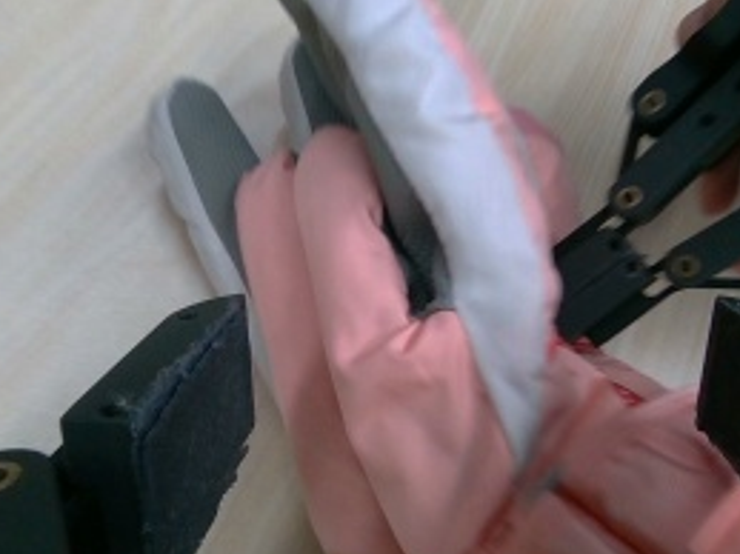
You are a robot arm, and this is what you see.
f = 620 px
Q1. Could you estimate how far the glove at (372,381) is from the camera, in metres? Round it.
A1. 0.12 metres, roughly.

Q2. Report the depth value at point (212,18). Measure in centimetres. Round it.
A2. It's 22 centimetres away.

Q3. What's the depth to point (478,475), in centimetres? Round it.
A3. 12 centimetres, roughly.

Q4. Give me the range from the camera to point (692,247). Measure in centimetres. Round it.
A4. About 13 centimetres from the camera.

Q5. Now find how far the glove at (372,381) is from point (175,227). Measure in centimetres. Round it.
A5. Roughly 9 centimetres.

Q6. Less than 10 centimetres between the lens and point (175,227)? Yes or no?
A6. no

